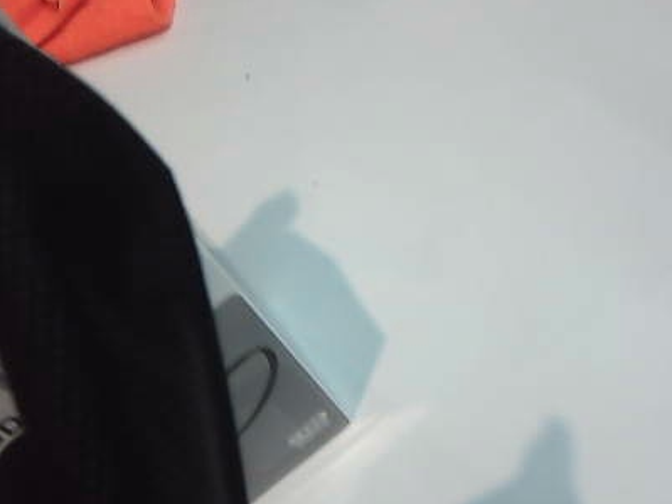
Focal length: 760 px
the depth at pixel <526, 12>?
42.6cm
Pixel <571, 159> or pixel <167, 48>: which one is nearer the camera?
pixel <571, 159>
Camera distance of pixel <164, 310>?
8.6cm
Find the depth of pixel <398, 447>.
32.4cm
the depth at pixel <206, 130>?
46.5cm
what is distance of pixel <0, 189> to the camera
7.2cm
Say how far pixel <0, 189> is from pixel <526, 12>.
39.9cm
